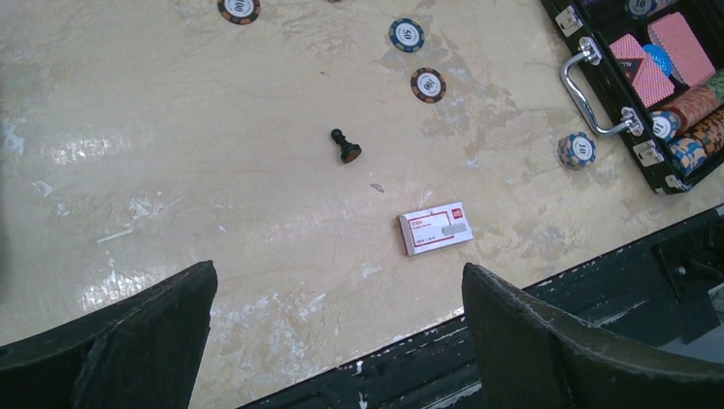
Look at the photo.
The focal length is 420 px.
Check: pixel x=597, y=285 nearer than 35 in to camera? Yes
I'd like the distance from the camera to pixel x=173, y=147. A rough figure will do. 14 in
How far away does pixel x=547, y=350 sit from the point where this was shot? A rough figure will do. 3 in
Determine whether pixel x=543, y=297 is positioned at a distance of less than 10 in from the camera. No
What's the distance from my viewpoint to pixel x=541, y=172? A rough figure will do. 18 in
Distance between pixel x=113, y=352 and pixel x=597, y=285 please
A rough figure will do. 19 in
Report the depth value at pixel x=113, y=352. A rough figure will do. 3 in
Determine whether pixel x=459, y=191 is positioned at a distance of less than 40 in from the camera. Yes
